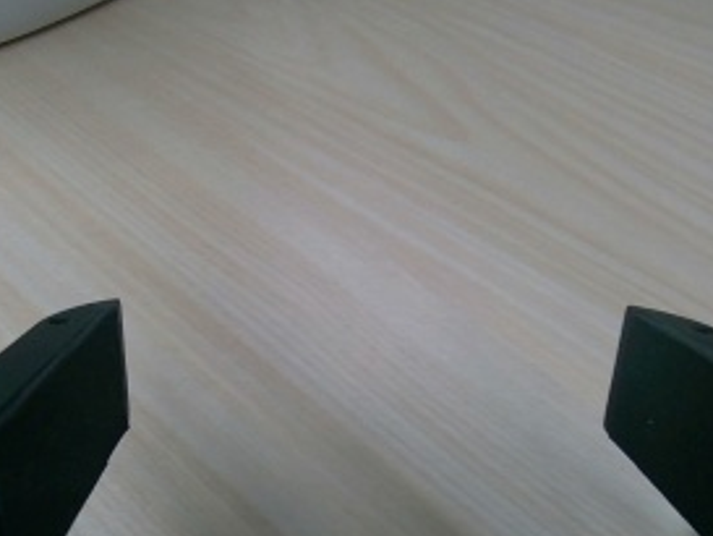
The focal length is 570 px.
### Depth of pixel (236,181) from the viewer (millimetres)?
Approximately 168 mm.

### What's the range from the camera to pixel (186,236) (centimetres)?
Approximately 15.5 cm.

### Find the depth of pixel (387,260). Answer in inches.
Approximately 6.3 in.

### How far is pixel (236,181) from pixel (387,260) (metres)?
Approximately 0.051 m.

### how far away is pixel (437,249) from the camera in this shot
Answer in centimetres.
Approximately 16.5 cm.

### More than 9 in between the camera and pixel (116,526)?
No.

